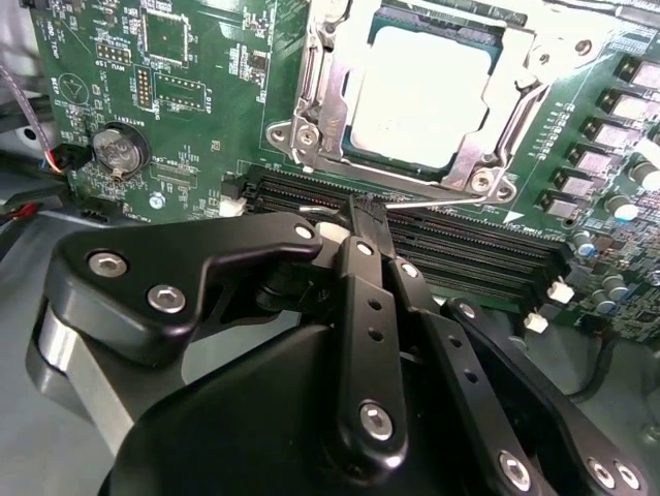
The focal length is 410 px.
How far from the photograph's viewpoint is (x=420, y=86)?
0.449ft

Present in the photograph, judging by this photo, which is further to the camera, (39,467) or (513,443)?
(39,467)

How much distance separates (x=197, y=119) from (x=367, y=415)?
13.9cm

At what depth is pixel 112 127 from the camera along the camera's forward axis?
16.6 cm

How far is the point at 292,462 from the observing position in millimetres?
60

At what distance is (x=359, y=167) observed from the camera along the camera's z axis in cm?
16.3

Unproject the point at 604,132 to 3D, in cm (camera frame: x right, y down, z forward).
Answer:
(9.5, -4.0, 13.9)

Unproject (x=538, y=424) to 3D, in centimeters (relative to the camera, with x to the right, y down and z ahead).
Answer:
(4.5, 3.8, 8.7)

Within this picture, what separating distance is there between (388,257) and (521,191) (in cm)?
7.6

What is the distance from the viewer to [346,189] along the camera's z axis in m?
0.174

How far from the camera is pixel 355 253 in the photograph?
11.3 cm

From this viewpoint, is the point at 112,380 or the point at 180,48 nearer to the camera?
the point at 112,380

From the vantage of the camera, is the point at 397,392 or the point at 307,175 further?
the point at 307,175

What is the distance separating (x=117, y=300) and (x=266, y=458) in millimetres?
35

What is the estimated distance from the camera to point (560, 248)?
0.174 metres

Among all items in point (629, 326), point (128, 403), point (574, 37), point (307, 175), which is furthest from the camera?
point (629, 326)

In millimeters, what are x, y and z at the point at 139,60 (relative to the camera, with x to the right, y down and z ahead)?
(-72, -71, 152)

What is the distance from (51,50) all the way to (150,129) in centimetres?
4.4

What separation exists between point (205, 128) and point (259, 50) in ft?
0.131

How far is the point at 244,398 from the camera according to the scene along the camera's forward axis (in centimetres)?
6.6

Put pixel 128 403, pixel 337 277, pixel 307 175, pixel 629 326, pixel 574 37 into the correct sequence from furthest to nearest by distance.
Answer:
pixel 629 326
pixel 307 175
pixel 574 37
pixel 337 277
pixel 128 403

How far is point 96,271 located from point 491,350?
0.089 metres

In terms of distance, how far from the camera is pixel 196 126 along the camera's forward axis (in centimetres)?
16.5
